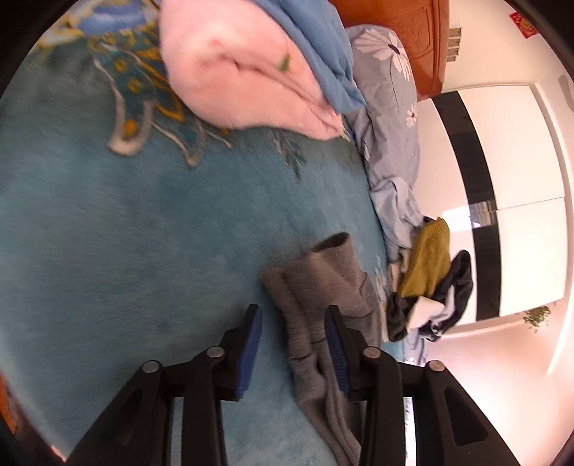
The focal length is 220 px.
Between point <152, 355> and point <283, 162>, the one that lies farther from the camera is point <283, 162>.
Of point <201, 279> and point <227, 395>, the one with the larger depth is point <201, 279>.
From the viewpoint of this photo, point <220, 186> is 0.13 metres away.
Measured from the camera, point <400, 159> is 0.50 metres away.
Point <386, 290> is at a depth of 0.49 metres.
The 3D distance between point <201, 279> and point <400, 159> comes to 0.58 metres.
